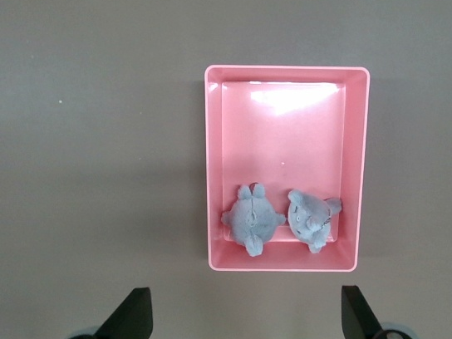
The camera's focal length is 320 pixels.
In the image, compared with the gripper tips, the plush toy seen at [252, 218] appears higher.
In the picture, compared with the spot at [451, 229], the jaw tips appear lower.
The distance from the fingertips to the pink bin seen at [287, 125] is 0.440 metres.
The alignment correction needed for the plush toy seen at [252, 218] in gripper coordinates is 0.012 metres to the left and 0.057 metres down.
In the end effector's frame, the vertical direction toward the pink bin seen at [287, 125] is up.
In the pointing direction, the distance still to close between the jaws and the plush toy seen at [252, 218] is 0.369 metres.
